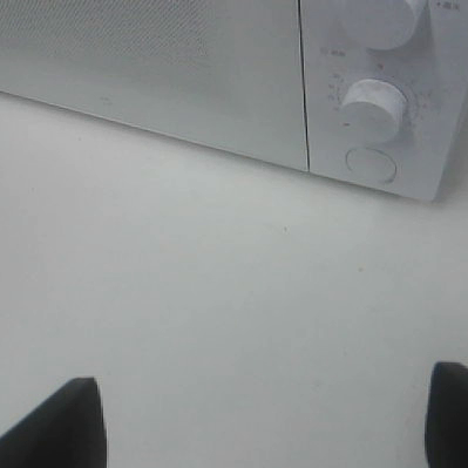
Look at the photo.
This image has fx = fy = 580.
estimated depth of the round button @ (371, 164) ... 0.403 m
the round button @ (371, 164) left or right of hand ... right
